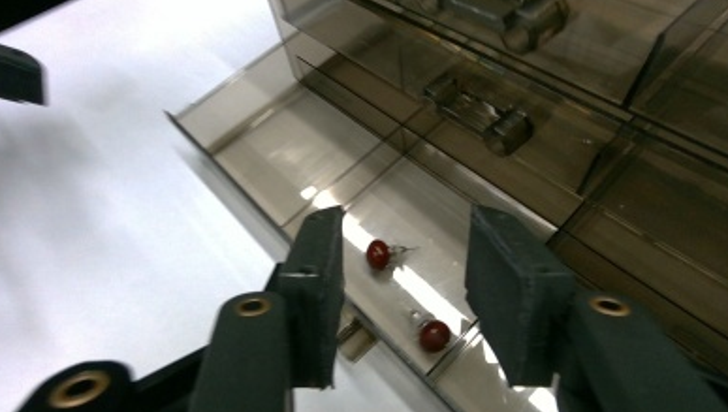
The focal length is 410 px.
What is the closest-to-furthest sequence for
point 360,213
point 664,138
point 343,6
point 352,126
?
point 664,138 < point 343,6 < point 360,213 < point 352,126

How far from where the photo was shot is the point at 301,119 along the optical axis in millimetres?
204

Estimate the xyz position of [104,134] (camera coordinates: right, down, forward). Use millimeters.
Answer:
(-140, -39, 223)

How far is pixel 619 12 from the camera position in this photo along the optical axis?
7.7cm

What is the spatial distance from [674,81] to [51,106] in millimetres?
298

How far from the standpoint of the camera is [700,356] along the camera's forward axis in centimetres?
11.1

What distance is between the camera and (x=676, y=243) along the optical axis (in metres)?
0.100

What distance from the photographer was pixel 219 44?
0.838 ft

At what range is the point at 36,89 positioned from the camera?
0.194 m

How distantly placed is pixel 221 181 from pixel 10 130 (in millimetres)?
147

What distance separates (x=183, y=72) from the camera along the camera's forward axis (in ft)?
0.804

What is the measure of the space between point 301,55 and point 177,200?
0.089 metres

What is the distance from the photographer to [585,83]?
0.092 m

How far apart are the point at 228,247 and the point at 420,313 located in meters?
0.084

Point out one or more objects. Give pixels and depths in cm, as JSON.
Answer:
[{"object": "pulled-out drawer", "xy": [284, 157], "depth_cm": 19.2}]

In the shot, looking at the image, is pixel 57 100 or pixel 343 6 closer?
pixel 343 6

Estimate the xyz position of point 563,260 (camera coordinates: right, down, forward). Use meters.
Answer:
(0.067, 0.018, 0.136)

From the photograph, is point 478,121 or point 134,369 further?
point 134,369
